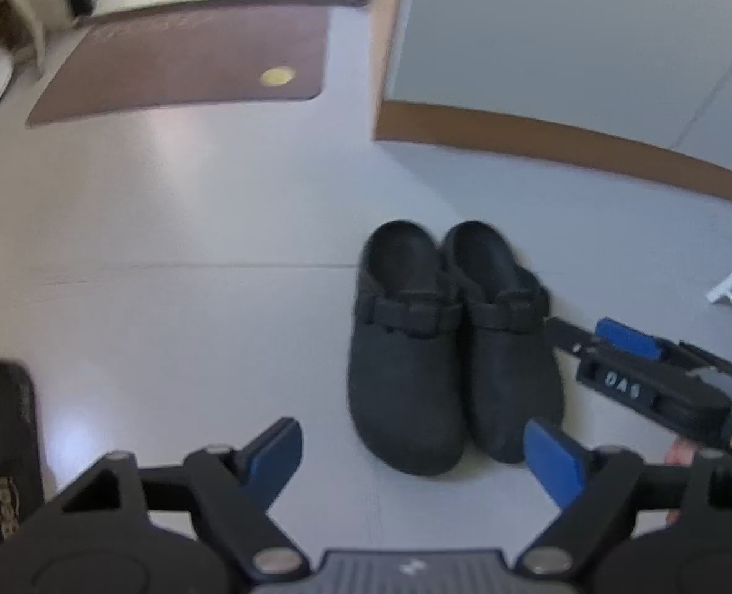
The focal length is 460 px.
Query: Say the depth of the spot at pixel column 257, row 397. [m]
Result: 0.472
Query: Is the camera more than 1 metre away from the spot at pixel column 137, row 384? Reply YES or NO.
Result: NO.
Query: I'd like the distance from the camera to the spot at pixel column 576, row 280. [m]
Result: 0.584
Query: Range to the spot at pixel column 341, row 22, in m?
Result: 0.848
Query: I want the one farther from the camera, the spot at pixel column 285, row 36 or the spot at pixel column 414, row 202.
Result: spot at pixel column 285, row 36
